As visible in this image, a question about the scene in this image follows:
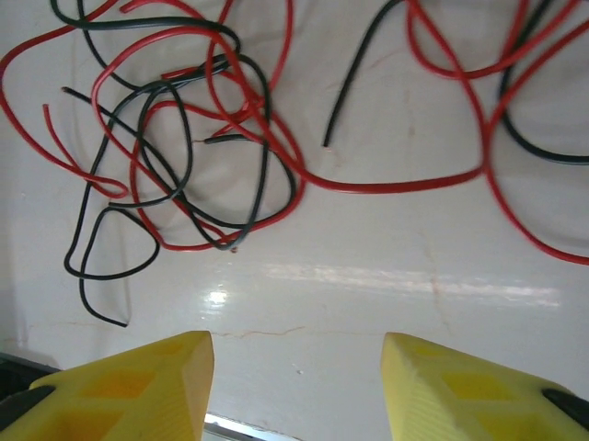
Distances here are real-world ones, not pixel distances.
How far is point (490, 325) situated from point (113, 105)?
247 mm

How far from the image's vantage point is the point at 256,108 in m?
0.18

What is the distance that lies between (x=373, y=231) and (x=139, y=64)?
0.544 feet

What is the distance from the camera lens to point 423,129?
15.9cm

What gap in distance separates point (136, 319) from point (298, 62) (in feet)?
0.71

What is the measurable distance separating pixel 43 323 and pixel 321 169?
30.4 centimetres

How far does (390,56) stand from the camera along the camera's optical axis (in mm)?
157

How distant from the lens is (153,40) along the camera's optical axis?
0.604ft

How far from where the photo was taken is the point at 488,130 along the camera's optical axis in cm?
14.8

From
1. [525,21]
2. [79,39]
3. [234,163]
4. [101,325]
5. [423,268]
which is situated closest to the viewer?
[525,21]

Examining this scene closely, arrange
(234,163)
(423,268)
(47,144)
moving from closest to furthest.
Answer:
1. (423,268)
2. (234,163)
3. (47,144)

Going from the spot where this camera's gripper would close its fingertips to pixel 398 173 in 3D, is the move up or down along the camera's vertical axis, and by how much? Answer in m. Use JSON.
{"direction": "up", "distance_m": 0.056}

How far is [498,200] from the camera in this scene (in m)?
0.15

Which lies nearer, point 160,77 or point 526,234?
point 526,234

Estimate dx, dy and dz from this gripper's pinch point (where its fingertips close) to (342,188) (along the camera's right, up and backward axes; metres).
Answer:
(0.023, 0.049, -0.084)

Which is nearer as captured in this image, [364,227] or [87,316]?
[364,227]

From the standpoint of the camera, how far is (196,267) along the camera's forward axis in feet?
0.77

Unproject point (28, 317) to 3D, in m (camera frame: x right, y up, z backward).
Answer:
(-0.245, -0.090, -0.332)

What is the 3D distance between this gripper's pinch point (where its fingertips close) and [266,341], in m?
0.14

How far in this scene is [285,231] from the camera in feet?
0.66

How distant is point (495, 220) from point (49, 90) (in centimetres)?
28.6

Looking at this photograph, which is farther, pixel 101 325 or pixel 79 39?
pixel 101 325

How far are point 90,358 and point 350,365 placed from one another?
23.5 centimetres

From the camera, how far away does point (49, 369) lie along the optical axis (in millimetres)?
340

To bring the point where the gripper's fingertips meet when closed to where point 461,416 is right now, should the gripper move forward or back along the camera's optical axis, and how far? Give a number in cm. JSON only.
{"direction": "back", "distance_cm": 3.7}

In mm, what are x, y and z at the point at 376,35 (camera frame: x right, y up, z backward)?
(37, 81, -157)

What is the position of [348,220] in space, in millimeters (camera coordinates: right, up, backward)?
(28, 0, -184)
